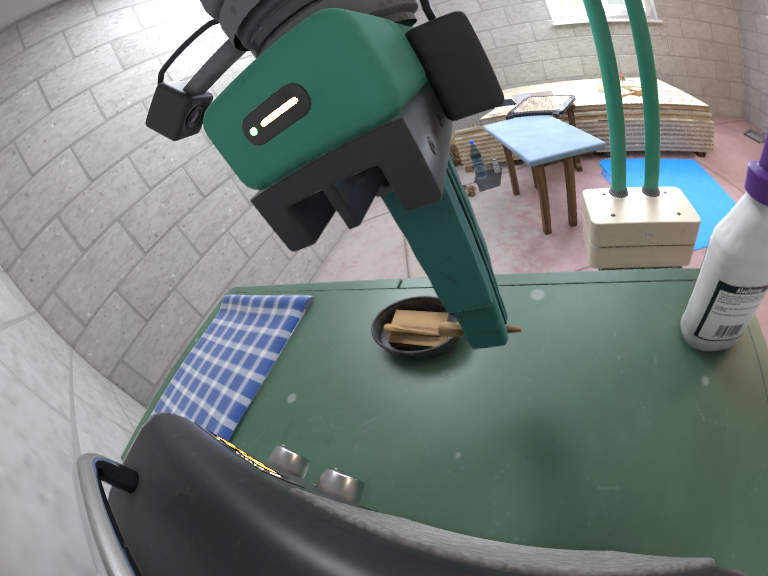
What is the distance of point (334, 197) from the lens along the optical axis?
0.066 meters

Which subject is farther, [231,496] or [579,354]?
[579,354]

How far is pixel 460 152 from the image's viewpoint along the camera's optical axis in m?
2.210

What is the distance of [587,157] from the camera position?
1.823 m

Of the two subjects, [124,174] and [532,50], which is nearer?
[124,174]

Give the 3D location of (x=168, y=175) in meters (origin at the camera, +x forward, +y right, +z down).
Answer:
(1.176, -1.085, -0.567)

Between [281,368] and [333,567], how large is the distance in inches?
12.19

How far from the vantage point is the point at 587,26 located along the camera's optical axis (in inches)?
67.48

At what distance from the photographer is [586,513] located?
0.121 metres

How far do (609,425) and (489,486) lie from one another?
0.095m

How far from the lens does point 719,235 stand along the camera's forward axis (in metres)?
0.101

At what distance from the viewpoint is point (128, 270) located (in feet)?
3.368

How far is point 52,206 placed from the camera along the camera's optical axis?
672mm

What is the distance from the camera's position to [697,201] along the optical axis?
1051 millimetres

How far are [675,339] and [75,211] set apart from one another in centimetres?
171.9

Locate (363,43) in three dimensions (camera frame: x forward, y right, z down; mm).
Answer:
(43, -4, -45)

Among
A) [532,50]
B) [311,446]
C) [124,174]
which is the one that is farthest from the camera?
[532,50]

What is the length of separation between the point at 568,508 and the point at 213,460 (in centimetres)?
20.1

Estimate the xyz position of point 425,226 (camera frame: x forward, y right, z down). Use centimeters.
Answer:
(12.1, 1.7, -2.5)

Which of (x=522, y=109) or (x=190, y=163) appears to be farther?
(x=522, y=109)

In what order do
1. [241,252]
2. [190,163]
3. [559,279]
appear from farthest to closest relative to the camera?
[241,252], [190,163], [559,279]

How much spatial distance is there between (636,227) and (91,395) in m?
1.689

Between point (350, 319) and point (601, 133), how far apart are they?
236.0 cm
